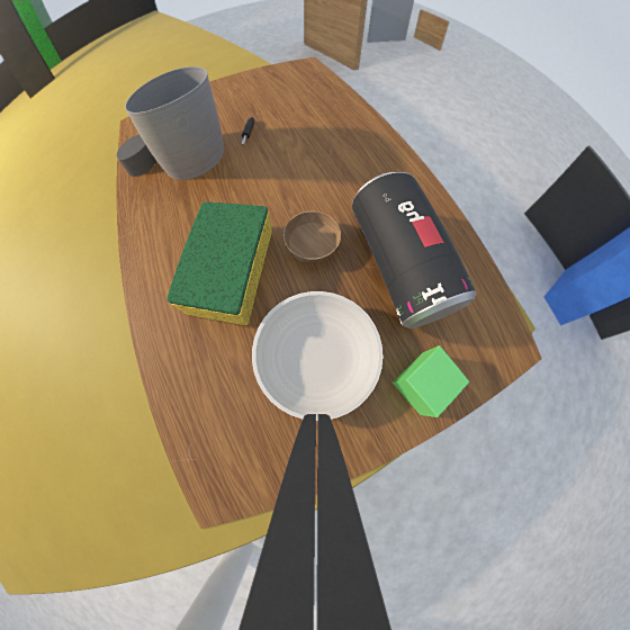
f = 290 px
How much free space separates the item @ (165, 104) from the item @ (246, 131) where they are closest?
2.2 cm

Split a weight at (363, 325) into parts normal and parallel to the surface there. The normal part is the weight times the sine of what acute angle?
38°

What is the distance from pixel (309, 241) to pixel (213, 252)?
9.1 cm

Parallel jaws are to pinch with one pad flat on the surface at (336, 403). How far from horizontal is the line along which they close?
42°

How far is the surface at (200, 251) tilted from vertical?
90°

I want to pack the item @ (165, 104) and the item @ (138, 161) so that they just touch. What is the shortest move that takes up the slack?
1.3 cm

